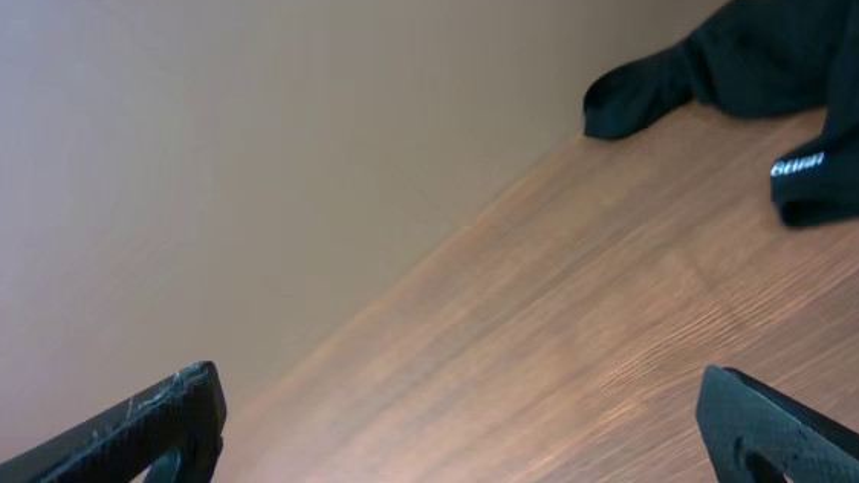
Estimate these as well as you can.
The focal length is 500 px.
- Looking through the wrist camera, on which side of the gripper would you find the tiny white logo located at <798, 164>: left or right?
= right
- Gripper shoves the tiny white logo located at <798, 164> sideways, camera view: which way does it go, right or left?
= right
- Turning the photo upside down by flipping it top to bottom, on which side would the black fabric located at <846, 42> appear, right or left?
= right
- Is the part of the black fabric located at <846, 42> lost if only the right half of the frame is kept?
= no
